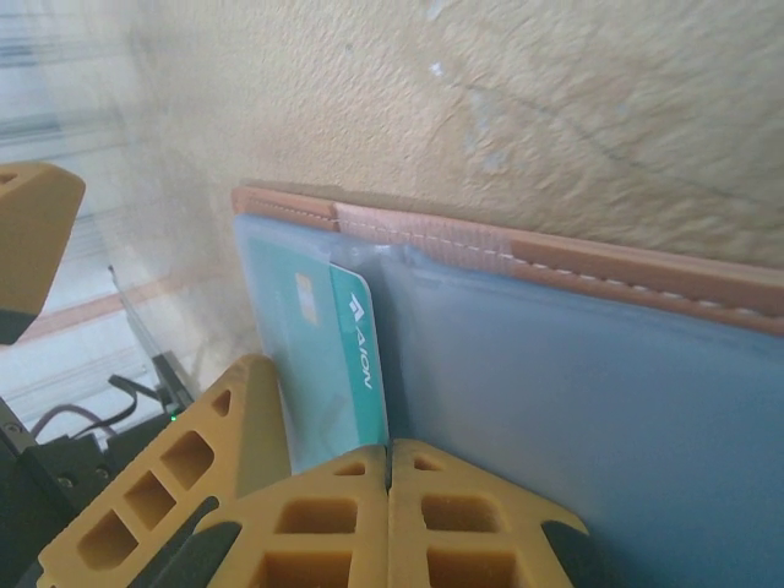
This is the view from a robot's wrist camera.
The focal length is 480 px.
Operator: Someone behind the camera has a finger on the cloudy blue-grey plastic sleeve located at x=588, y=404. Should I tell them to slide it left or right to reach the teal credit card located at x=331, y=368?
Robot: Left.
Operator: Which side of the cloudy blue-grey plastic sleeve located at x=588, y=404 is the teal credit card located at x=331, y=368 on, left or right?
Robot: Left.
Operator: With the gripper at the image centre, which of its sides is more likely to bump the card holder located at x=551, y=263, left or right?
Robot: Right.
